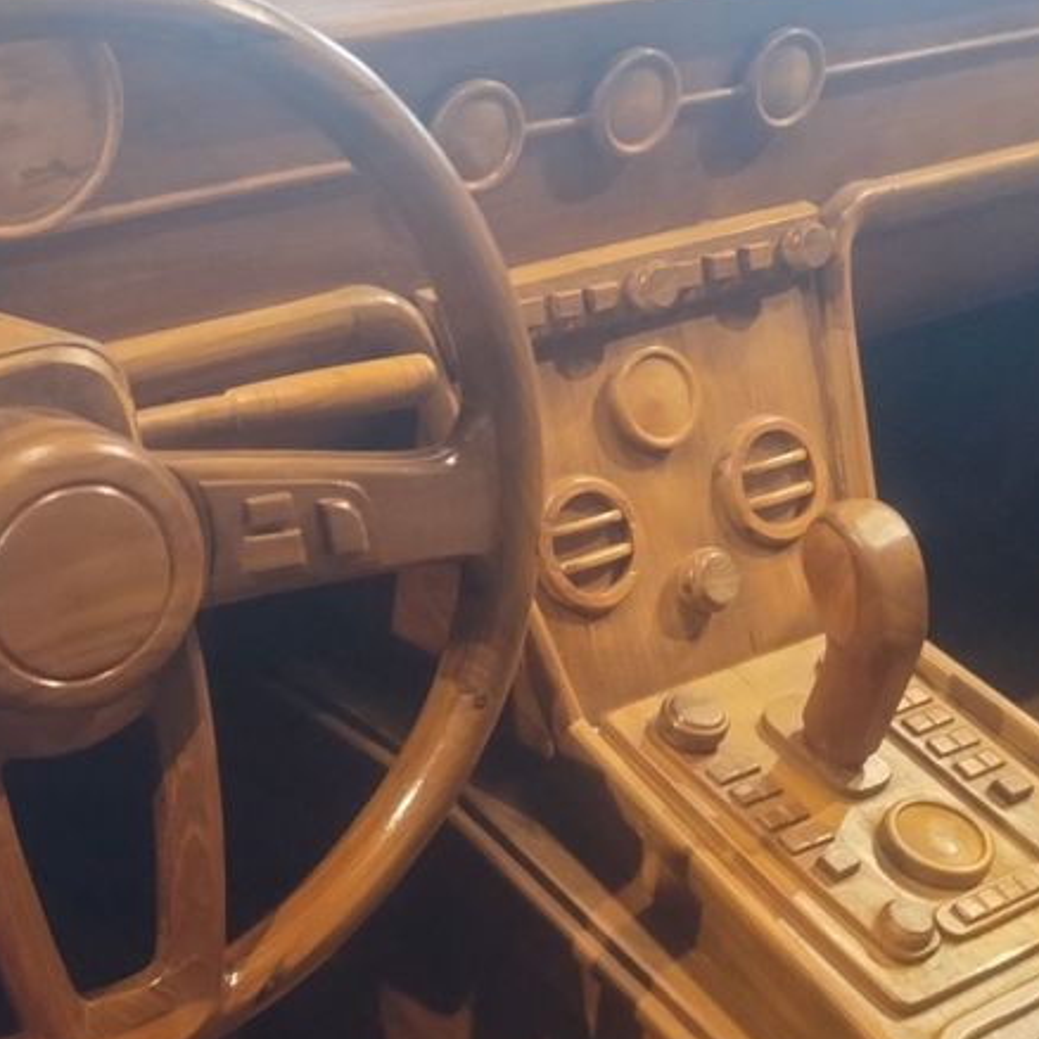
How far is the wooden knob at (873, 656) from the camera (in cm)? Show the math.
Edge pixels: (858, 499), (854, 779)
True size ~ 14.9 cm
Apparent size = sqrt((858 - 854)**2 + (779 - 499)**2) = 280 px
Focal length ~ 1750 px
Depth = focal length * true size / apparent size = 1750 * 14.9 / 280 = 93.1 cm
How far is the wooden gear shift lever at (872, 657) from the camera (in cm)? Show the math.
Edge pixels: (861, 497), (856, 778)
True size ~ 15.0 cm
Apparent size = sqrt((861 - 856)**2 + (778 - 497)**2) = 281 px
Depth = focal length * true size / apparent size = 1750 * 15.0 / 281 = 93.4 cm
